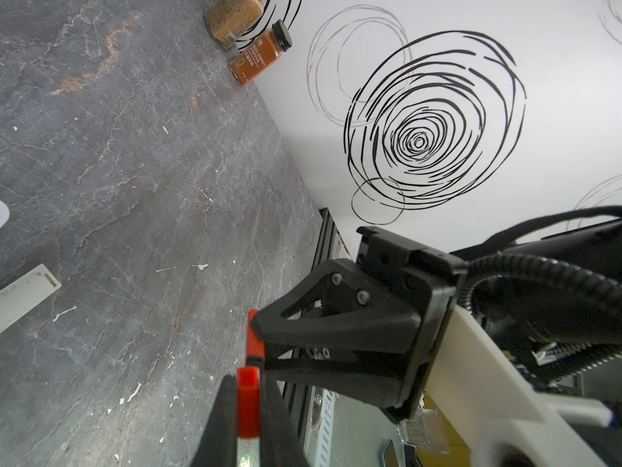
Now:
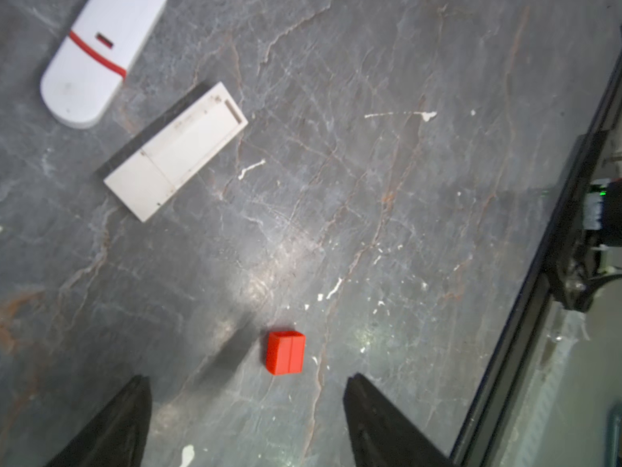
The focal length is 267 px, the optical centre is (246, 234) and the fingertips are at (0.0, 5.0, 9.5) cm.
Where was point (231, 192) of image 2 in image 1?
[45, 331]
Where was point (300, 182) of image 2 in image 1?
[105, 317]
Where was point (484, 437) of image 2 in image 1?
out of view
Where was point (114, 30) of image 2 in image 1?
out of view
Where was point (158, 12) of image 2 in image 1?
out of view
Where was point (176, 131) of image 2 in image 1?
[1, 296]
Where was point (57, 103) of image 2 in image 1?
out of view
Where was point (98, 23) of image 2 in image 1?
out of view
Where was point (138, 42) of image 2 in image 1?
out of view
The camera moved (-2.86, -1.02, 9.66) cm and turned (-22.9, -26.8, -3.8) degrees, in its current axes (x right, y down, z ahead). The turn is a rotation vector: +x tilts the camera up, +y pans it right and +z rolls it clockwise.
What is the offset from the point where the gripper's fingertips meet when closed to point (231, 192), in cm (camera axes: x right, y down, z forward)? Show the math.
Same point in image 1: (45, 331)
Lens distortion: small
Corrected for the turn = (45, 331) rotated by (22.9, 26.8, 3.8) degrees = (202, 205)
Parallax in x = 202 - 231 = -29 px
Pixels from centre = 202 - 246 = -44 px
Depth = (focal length * move right - pixels from centre * move ahead) / parallax = (267 * (-2.86) - (-44) * 9.66) / (-29) = (-763.62 - (-425.04)) / (-29) = -338.58 / (-29) = 11.7 cm
Right of the camera = (x - centre x) * depth / focal length = (231 - 246) * 11.7 / 267 = -0.7 cm
Down from the camera = (y - centre y) * depth / focal length = (192 - 234) * 11.7 / 267 = -1.8 cm
From the fingertips = (right, down, depth) - fingertips = (-0.7, -1.8, 11.7) - (0.0, 5.0, 9.5) = (-0.7, -6.8, 2.2) cm
Between the fingers? no
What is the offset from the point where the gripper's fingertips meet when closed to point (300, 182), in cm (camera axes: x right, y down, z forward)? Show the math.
Same point in image 1: (105, 317)
Lens distortion: small
Corrected for the turn = (105, 317) rotated by (22.9, 26.8, 3.8) degrees = (243, 199)
Parallax in x = 243 - 300 = -57 px
Pixels from centre = 243 - 246 = -3 px
Depth = (focal length * move right - pixels from centre * move ahead) / parallax = (267 * (-2.86) - (-3) * 9.66) / (-57) = (-763.62 - (-28.98)) / (-57) = -734.64 / (-57) = 12.9 cm
Right of the camera = (x - centre x) * depth / focal length = (300 - 246) * 12.9 / 267 = 2.6 cm
Down from the camera = (y - centre y) * depth / focal length = (182 - 234) * 12.9 / 267 = -2.5 cm
From the fingertips = (right, down, depth) - fingertips = (2.6, -2.5, 12.9) - (0.0, 5.0, 9.5) = (2.6, -7.5, 3.4) cm
Between the fingers? no
